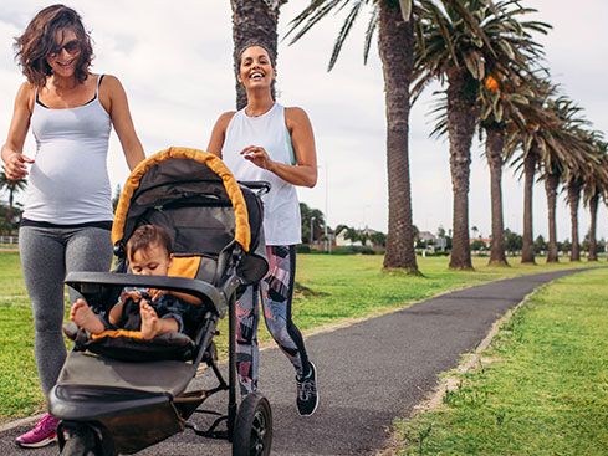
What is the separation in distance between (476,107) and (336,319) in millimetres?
23261

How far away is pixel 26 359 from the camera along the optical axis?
5880 mm

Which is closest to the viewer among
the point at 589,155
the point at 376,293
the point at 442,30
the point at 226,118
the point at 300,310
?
the point at 226,118

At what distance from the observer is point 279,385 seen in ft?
16.2

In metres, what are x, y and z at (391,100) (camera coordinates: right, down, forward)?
(2.90, -4.29, 20.98)

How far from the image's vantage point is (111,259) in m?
3.31

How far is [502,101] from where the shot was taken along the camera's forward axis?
2987 centimetres

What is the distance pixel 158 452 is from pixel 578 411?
289cm

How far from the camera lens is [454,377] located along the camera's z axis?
544cm

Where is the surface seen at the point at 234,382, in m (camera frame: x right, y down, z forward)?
(-0.33, 0.74, 2.95)

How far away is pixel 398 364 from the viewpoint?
5.98 metres

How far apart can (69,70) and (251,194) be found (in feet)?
3.91

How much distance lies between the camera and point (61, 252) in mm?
3325

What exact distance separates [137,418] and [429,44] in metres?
27.2

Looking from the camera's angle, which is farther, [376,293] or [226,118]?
[376,293]

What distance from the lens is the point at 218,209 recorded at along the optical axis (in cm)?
333

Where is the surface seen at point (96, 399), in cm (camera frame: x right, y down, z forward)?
(-76, 63, 222)

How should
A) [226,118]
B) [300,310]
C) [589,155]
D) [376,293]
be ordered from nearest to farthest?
[226,118] → [300,310] → [376,293] → [589,155]

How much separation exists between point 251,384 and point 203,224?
0.98m

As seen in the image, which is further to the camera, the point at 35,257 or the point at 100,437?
the point at 35,257

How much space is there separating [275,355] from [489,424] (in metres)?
2.60

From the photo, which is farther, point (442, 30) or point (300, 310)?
point (442, 30)

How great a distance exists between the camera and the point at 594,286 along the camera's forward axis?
20.1 meters
